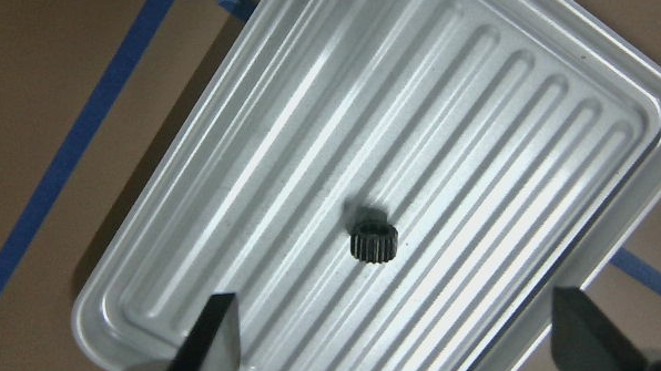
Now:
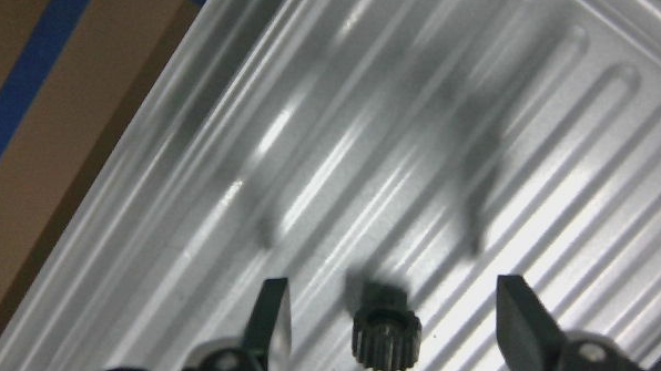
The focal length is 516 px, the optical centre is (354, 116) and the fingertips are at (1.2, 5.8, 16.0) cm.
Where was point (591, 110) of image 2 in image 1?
[504, 81]
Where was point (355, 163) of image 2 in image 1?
[349, 122]
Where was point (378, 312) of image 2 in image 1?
[367, 226]
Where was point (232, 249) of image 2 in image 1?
[264, 187]
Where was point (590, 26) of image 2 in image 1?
[500, 26]
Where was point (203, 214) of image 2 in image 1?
[244, 162]
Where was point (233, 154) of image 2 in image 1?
[265, 119]
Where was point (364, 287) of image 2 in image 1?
[357, 210]
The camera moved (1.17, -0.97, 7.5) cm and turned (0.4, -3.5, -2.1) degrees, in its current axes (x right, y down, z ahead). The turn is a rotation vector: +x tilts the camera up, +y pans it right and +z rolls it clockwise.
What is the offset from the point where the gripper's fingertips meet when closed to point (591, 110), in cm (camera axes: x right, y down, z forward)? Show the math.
Same point in image 1: (504, 81)
Lens distortion: small
Corrected for the turn = (504, 81) rotated by (-0.4, 3.5, 2.1) degrees = (540, 90)
Shift in x = 540 − 591 = -51 px
Pixels from centre = 540 − 354 = 186 px
Depth = (focal length × move right − pixels from centre × move ahead) / shift = (516 × 1.17 − 186 × 7.5) / (-51) = (603.72 − 1395) / (-51) = -791.28 / (-51) = 15.5 cm
Right of the camera = (x − centre x) × depth / focal length = (591 − 354) × 15.5 / 516 = 7.1 cm
Down from the camera = (y − centre y) × depth / focal length = (110 − 116) × 15.5 / 516 = -0.2 cm
From the fingertips = (right, down, depth) − fingertips = (7.1, -0.2, 15.5) − (1.2, 5.8, 16.0) = (5.9, -6.0, -0.5) cm
Would closing now pinch that exact spot? no
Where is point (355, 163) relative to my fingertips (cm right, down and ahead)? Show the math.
Same point in image 1: (349, 122)
Lens distortion: small
Corrected for the turn = (349, 122) rotated by (-0.4, 3.5, 2.1) degrees = (380, 126)
Shift in y = 126 − 163 = -37 px
Pixels from centre = 126 − 116 = 10 px
Depth = (focal length × move down − pixels from centre × move ahead) / shift = (516 × (-0.97) − 10 × 7.5) / (-37) = (-500.52 − 75) / (-37) = -575.52 / (-37) = 15.6 cm
Right of the camera = (x − centre x) × depth / focal length = (355 − 354) × 15.6 / 516 = 0.0 cm
Down from the camera = (y − centre y) × depth / focal length = (163 − 116) × 15.6 / 516 = 1.4 cm
From the fingertips = (right, down, depth) − fingertips = (0.0, 1.4, 15.6) − (1.2, 5.8, 16.0) = (-1.2, -4.4, -0.4) cm
Would closing now pinch that exact spot? no
